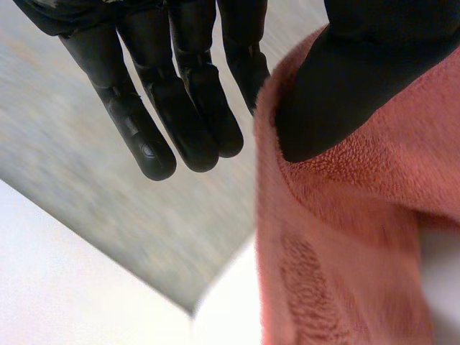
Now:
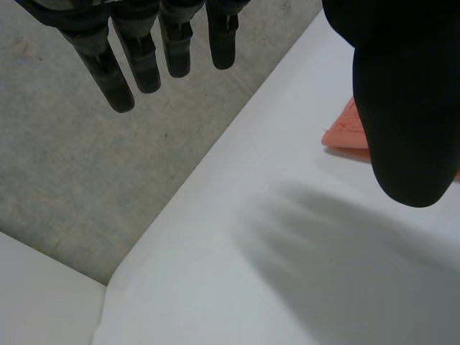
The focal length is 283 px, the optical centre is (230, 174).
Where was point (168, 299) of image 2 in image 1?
out of view
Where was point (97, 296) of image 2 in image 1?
[185, 325]
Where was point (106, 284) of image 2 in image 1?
[190, 310]
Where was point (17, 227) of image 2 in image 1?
[115, 249]
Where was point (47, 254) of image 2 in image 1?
[139, 277]
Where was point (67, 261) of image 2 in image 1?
[157, 285]
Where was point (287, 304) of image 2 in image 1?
out of view
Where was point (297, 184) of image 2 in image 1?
out of view
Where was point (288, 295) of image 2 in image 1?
out of view
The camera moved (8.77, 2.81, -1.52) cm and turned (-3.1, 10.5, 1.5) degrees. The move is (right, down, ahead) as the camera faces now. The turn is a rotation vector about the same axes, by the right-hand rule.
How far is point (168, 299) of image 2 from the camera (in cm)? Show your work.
Match in image 1: out of view, so can't triangulate
Estimated depth ≈ 35.1 cm
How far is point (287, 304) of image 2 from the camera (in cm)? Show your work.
Match in image 1: out of view, so can't triangulate
Estimated depth ≈ 20.6 cm
